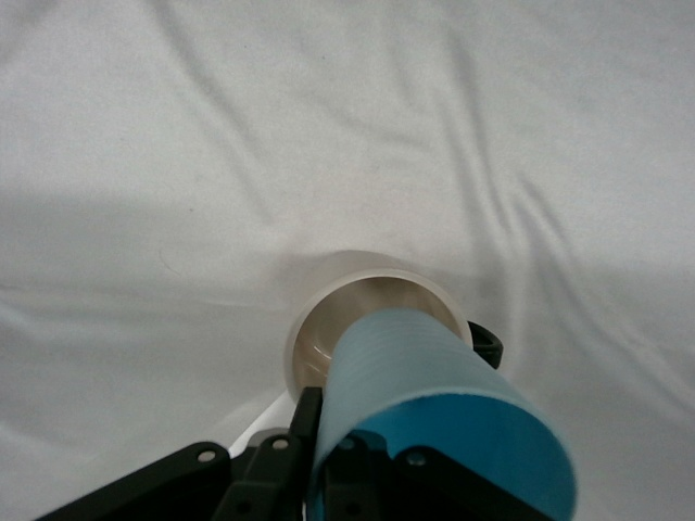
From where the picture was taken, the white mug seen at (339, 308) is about 27.3 centimeters away.
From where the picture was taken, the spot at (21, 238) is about 25.7 centimeters away.
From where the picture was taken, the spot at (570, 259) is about 30.1 centimeters away.
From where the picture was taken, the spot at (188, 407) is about 28.8 centimeters away.
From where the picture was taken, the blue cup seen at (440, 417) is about 17.8 centimeters away.
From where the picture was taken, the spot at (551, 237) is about 29.7 centimeters away.
